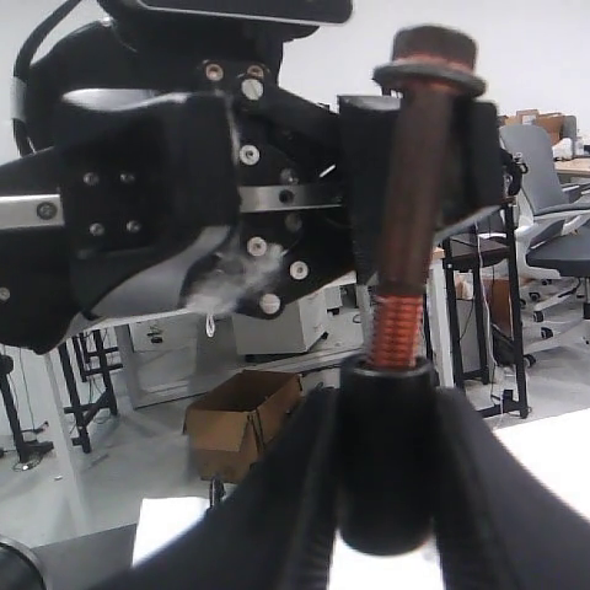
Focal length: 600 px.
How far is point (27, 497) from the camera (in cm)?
215.0
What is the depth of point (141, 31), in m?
0.197
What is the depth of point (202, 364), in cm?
315.3
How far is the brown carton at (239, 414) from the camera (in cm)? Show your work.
Physical span ≈ 43.8 cm
Edges: (195, 465), (277, 372)
Span in pixels = √((277 − 195)² + (465 − 372)²) = 124 px
Depth = focal length × physical span / span in pixels = 600 × 43.8 / 124 = 211.9 cm
